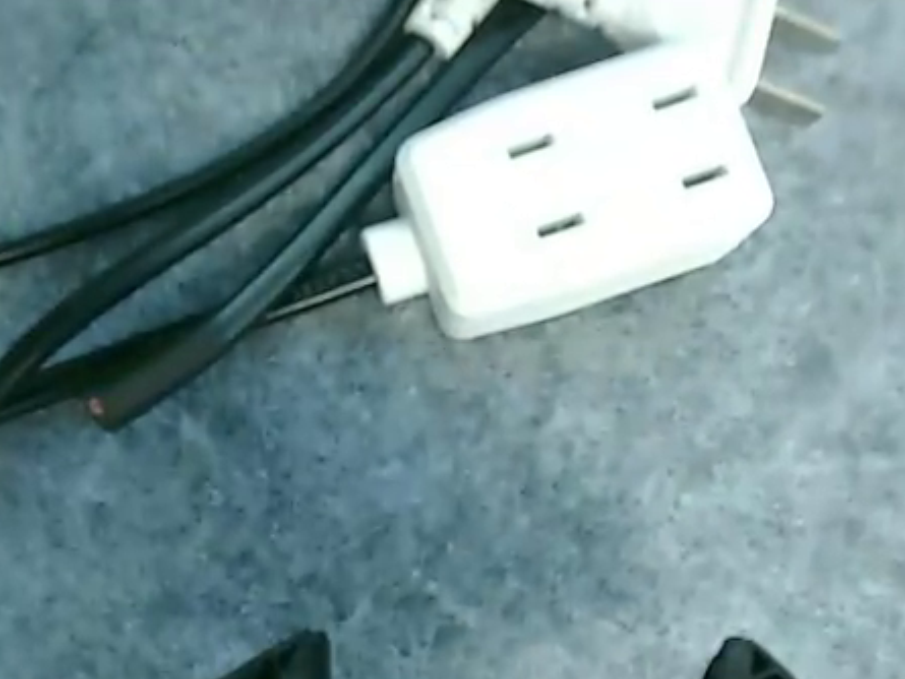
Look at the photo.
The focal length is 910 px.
Taking depth into account, the grey mat at (544, 501) and the triple socket at (572, 183) are 4.8 centimetres apart.
